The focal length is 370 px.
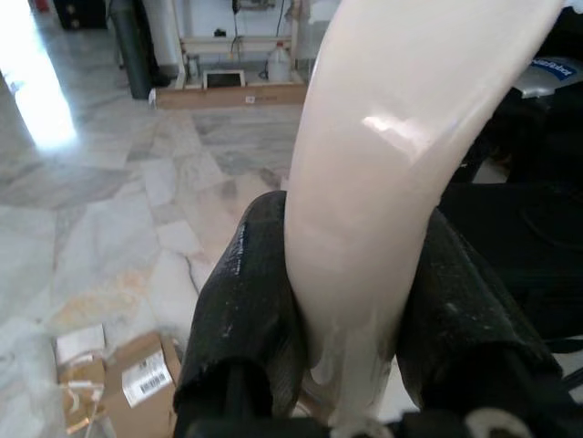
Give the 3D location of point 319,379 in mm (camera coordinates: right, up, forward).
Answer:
(5, -33, 74)

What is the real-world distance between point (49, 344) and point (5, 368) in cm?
8.9

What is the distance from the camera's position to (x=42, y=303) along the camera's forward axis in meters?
0.98

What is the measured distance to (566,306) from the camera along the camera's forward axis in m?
0.83

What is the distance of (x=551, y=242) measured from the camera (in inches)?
33.72

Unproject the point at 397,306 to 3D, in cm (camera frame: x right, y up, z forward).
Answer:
(1.8, -1.6, 6.3)

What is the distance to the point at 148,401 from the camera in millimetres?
740

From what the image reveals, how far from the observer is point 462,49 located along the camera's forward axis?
8.1cm

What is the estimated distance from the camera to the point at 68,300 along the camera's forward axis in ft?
3.24

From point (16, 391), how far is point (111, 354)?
190 millimetres

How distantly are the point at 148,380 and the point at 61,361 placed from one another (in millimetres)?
247

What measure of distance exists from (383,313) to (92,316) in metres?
1.07

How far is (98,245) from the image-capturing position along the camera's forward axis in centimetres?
115.7

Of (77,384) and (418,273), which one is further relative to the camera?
(77,384)

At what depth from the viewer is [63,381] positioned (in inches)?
31.64

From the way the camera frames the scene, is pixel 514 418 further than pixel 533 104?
No

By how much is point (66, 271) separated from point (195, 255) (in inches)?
14.46

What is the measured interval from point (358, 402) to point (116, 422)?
0.83m

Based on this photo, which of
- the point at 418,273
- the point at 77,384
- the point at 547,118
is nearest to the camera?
the point at 418,273

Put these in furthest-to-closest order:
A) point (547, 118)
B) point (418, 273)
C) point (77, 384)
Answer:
1. point (547, 118)
2. point (77, 384)
3. point (418, 273)

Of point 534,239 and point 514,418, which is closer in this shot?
point 514,418

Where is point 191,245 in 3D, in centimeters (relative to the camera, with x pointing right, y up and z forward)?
(-32.0, -10.3, 116.4)

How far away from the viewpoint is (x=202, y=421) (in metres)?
0.09
